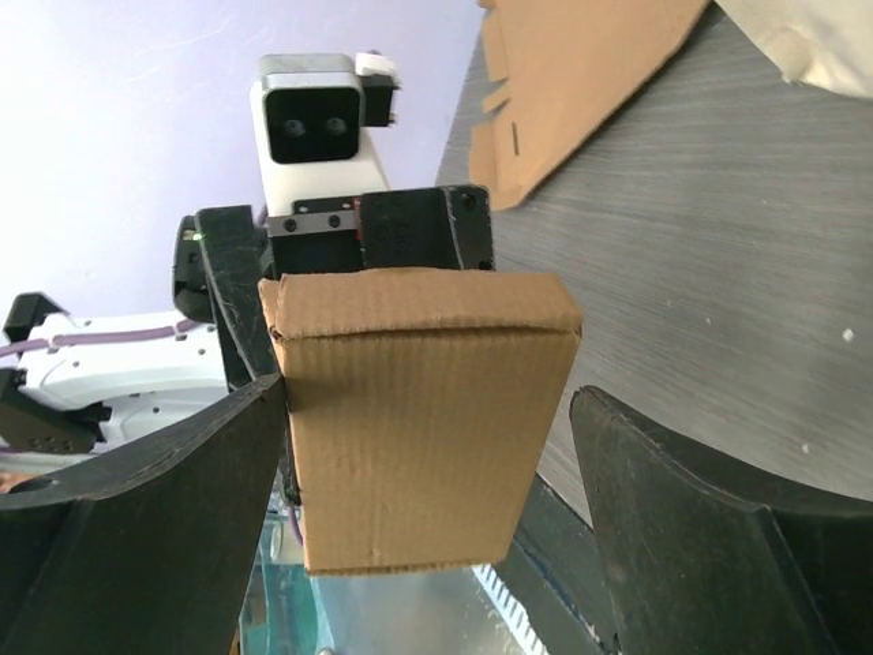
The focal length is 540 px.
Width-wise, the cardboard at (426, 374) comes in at 3.1 in.
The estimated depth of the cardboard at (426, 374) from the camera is 5.7 in.
